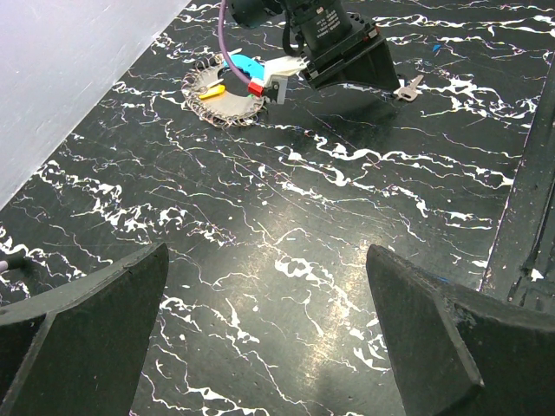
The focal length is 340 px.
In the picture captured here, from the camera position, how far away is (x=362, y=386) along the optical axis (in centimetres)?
31.6

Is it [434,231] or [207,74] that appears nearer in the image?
[434,231]

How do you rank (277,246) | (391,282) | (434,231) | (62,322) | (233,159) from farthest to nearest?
(233,159) > (277,246) > (434,231) > (391,282) > (62,322)

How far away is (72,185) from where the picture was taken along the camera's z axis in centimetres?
56.6

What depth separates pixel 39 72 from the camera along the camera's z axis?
57.6 centimetres

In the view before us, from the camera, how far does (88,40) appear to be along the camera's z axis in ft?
2.048

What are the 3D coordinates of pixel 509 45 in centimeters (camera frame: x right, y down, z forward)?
(33.1, -23.0, 46.6)

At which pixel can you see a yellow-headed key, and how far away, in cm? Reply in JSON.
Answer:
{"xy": [214, 92], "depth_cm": 57.2}

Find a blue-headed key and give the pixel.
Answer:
[243, 65]

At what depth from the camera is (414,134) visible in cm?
43.6

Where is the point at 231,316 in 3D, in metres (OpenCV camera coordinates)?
(-0.044, 0.119, 0.382)

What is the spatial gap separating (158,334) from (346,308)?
219 millimetres

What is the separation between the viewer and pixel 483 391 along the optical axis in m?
0.070

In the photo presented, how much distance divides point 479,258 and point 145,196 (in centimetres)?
43.9

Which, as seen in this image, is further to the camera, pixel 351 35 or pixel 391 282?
pixel 351 35

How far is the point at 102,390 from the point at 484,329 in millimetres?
96

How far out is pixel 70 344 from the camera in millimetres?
77

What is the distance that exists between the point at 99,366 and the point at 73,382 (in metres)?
0.012

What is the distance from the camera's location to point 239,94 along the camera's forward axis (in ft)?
1.851
